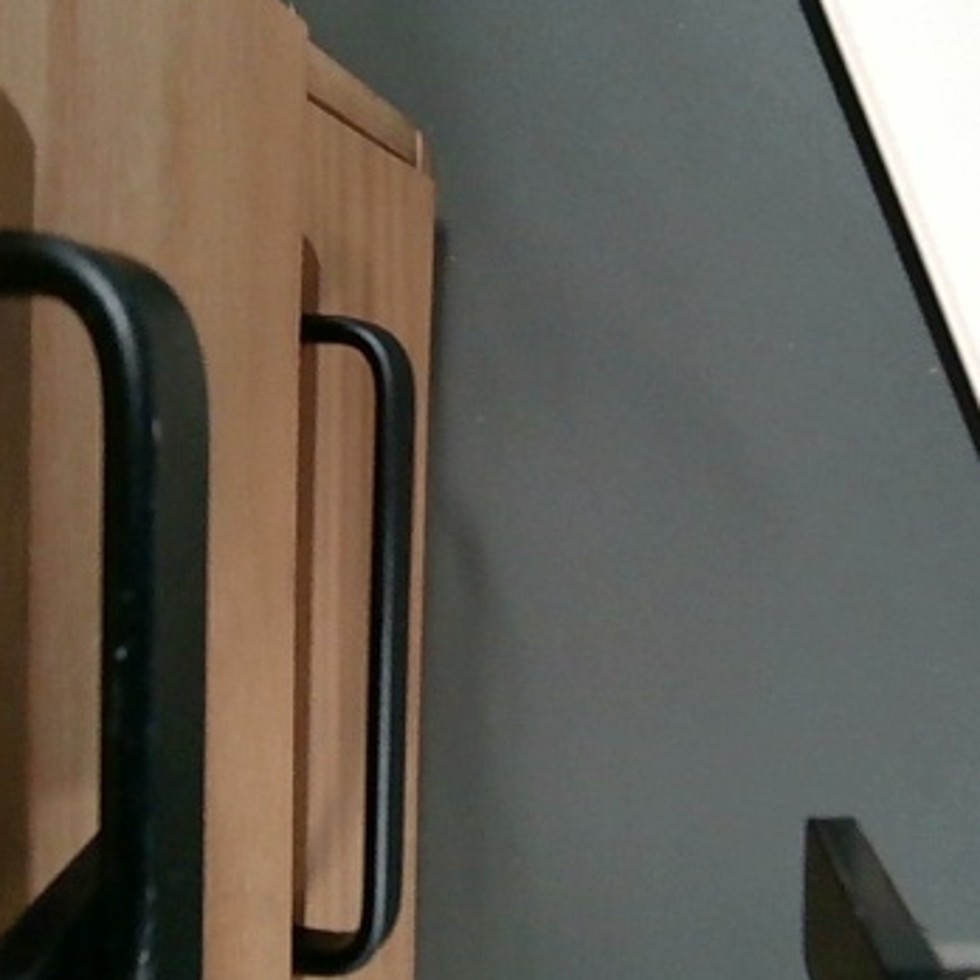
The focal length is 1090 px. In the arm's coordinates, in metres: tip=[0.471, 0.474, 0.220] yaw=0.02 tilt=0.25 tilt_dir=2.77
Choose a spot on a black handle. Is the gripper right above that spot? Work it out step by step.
Black handle: at (319, 950)
Spot straight below the gripper: (671, 589)
Gap right in the picture: about -0.076 m
Gap up in the picture: about -0.076 m
Picture right, in the arm's axes = (cos(yaw), sin(yaw)) = (cos(0.02), sin(0.02)) = (1.000, 0.020)
Picture up, in the arm's axes = (-sin(yaw), cos(yaw)) = (-0.020, 1.000)
Move = gap right * picture right + gap up * picture up = -0.076 * (1.000, 0.020) + (-0.076) * (-0.020, 1.000) = (-0.074, -0.078) m
New position = tip + move = (0.471, 0.474) + (-0.074, -0.078) = (0.397, 0.396) m
Length of the move = sqrt((-0.074)^2 + (-0.078)^2) = 0.108 m
Lined up (within 0.02 m)? 0.108 >= 0.02, so no
